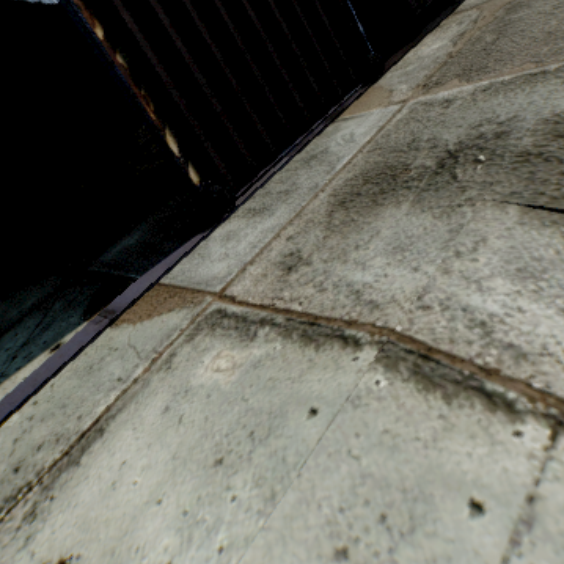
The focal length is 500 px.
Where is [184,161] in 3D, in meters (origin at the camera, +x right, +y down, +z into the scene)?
(-1.34, -1.69, 6.70)

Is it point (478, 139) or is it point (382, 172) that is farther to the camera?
point (382, 172)

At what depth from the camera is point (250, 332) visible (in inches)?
174

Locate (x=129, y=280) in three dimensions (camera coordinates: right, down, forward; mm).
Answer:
(-2101, -72, 7007)

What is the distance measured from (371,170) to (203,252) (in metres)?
2.35

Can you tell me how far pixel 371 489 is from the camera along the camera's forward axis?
289 centimetres

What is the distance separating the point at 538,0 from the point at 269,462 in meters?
8.44

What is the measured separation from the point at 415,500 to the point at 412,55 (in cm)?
832

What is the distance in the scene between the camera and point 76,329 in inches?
259

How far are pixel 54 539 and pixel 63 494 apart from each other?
38 centimetres

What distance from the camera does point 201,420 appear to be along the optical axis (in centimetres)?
387

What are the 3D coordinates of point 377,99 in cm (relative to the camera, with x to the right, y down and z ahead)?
(156, -299, 782)

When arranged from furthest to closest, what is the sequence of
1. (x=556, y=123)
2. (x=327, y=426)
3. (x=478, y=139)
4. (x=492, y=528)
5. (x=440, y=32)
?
1. (x=440, y=32)
2. (x=478, y=139)
3. (x=556, y=123)
4. (x=327, y=426)
5. (x=492, y=528)

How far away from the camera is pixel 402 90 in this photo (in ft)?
24.8

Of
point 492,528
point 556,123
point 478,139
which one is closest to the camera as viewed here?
point 492,528

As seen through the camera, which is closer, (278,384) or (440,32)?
(278,384)

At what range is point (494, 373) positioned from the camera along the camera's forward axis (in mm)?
3126

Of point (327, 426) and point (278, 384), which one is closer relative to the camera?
point (327, 426)

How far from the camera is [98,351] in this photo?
5.72m

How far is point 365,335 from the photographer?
3.64 metres

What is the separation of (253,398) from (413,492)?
1308 millimetres

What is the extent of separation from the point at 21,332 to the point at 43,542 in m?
4.58

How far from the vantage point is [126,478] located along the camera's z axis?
3.81 meters
